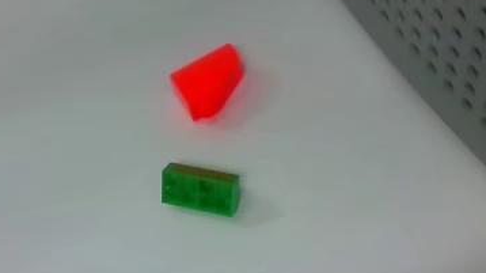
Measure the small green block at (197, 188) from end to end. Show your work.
Actual span ≈ 3.3 cm
Edge pixels: (164, 182), (239, 197)
Span in pixels = √((239 - 164)² + (197 - 182)²) = 76 px
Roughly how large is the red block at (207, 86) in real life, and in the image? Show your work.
Actual span ≈ 3.1 cm
Edge pixels: (182, 100), (242, 68)
Span in pixels = √((242 - 182)² + (100 - 68)²) = 68 px
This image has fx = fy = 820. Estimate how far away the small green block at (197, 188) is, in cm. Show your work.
Depth = focal length × actual span / span in pixels = 820 × 3.3 / 76 = 35.6 cm
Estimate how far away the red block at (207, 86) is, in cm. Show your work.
Depth = focal length × actual span / span in pixels = 820 × 3.1 / 68 = 37.4 cm
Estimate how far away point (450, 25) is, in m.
0.285
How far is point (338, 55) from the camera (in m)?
0.371
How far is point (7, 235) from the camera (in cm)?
36.4
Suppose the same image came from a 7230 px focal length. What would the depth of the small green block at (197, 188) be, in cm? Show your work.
Depth = focal length × actual span / span in pixels = 7230 × 3.3 / 76 = 313.9 cm
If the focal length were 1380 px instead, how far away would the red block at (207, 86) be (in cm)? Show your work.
Depth = focal length × actual span / span in pixels = 1380 × 3.1 / 68 = 62.9 cm
